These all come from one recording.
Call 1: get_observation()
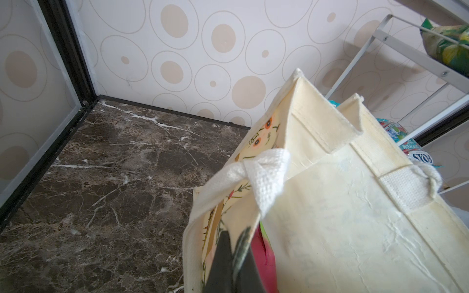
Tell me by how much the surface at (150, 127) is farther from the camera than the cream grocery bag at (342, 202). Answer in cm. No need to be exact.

Around 22 centimetres.

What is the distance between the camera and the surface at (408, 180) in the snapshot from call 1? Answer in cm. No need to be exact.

Around 16 centimetres.

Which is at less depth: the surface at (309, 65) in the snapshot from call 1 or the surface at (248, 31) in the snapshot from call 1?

The surface at (248, 31) in the snapshot from call 1.

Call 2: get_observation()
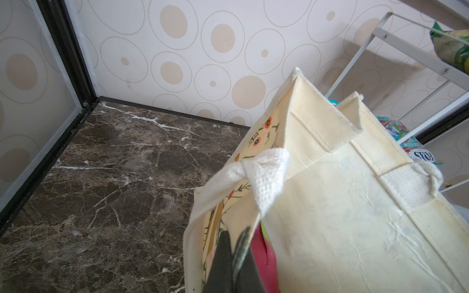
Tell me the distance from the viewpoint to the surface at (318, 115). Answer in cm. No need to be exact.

Around 13 centimetres.

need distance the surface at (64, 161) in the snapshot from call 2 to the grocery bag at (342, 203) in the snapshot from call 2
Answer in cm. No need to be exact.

Around 48 centimetres.

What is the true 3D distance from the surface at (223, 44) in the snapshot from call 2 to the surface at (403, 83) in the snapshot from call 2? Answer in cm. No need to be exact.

Around 57 centimetres.

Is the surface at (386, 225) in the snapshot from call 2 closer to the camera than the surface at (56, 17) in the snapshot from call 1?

Yes.

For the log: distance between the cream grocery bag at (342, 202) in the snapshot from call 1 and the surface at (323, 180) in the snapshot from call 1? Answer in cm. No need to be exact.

Around 3 centimetres.

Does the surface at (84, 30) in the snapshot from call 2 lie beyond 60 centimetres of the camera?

No.

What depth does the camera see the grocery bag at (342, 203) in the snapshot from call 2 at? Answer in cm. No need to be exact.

Around 20 centimetres.

